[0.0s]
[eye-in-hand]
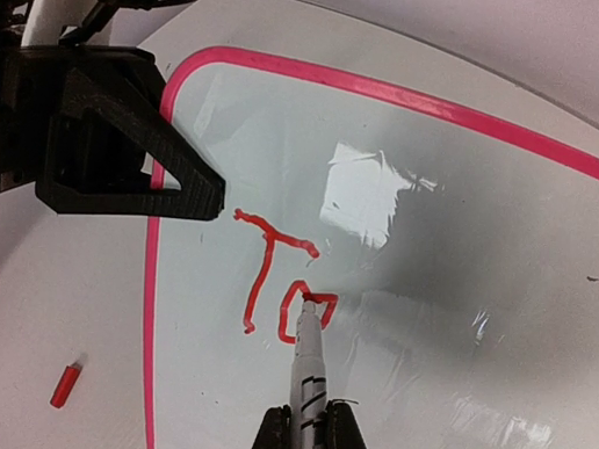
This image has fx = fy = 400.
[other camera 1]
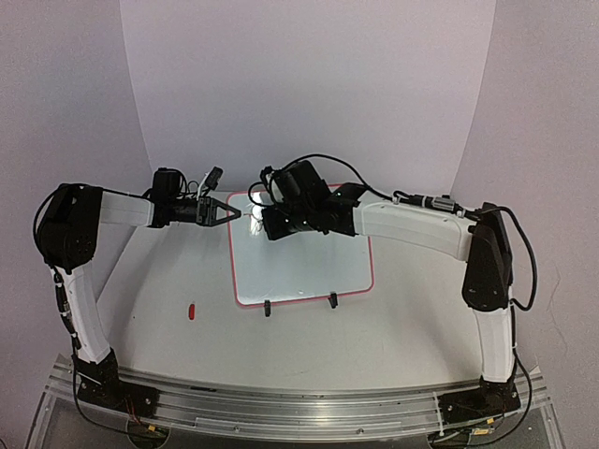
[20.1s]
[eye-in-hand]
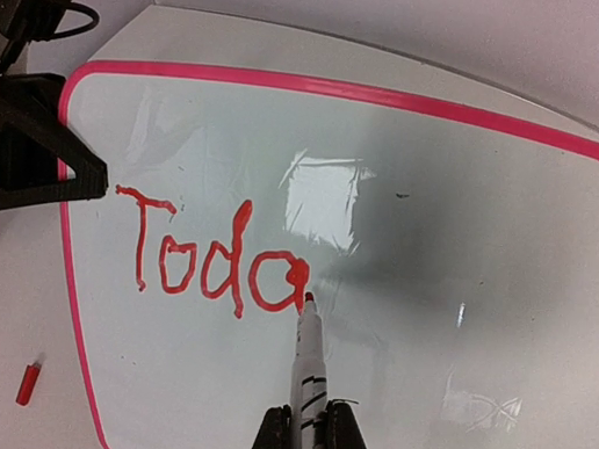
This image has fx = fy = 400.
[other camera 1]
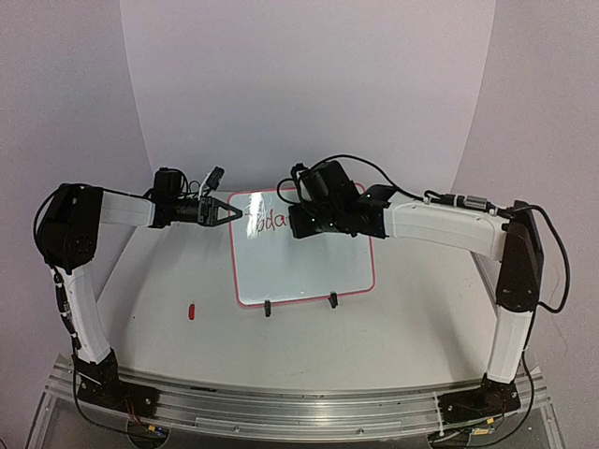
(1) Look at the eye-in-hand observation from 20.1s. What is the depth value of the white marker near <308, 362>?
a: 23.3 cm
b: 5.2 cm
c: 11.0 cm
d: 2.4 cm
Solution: c: 11.0 cm
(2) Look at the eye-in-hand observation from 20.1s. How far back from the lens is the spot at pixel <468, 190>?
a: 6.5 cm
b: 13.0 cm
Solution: b: 13.0 cm
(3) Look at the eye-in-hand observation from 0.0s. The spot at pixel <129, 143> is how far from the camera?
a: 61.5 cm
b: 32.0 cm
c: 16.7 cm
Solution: c: 16.7 cm
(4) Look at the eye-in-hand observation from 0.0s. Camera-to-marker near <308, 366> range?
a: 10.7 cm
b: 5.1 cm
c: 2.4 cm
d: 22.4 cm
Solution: a: 10.7 cm
